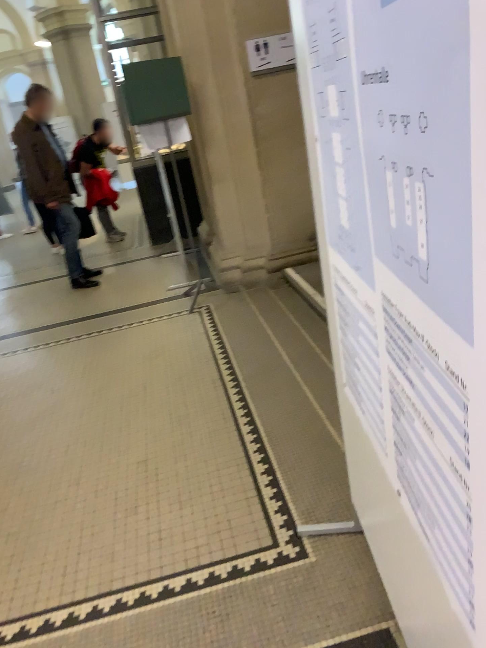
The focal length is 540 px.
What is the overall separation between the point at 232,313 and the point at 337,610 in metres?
2.64

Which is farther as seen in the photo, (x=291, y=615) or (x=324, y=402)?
(x=324, y=402)

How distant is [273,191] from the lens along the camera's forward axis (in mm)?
4238

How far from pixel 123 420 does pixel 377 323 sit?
2174 mm

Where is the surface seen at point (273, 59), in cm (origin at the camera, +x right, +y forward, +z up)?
(22, 387, 189)

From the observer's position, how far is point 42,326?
452 centimetres

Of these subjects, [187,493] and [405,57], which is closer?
[405,57]

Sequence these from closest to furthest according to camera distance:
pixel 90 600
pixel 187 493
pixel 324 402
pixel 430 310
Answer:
pixel 430 310
pixel 90 600
pixel 187 493
pixel 324 402

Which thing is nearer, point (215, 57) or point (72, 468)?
point (72, 468)

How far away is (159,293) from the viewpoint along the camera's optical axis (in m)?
4.81

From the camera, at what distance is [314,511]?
2.01 meters

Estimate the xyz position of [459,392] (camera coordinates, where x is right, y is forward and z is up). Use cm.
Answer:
(25, 62, -8)

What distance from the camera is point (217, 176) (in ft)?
14.5

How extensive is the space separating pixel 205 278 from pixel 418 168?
4.37m

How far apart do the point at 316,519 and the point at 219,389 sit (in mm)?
1167

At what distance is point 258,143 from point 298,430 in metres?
2.48

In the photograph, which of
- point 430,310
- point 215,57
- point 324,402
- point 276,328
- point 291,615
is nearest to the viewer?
point 430,310

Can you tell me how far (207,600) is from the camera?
174cm

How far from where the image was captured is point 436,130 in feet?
1.78

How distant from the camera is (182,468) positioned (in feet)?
7.91

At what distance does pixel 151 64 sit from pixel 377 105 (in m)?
3.62

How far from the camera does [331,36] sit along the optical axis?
2.98 ft

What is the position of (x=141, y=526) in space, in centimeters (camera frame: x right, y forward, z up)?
(-40, 211, -79)
